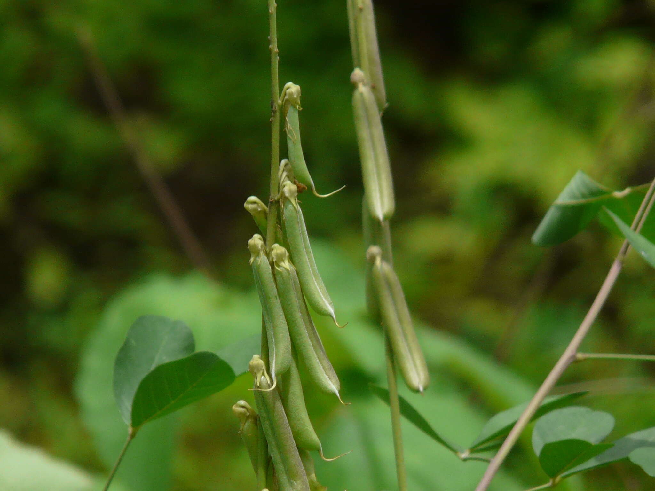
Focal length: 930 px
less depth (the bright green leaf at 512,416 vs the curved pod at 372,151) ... curved pod
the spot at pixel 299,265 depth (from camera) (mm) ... 230
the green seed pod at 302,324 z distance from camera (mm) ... 229
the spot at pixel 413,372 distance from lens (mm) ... 228
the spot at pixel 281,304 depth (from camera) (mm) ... 229
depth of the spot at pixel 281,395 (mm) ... 229
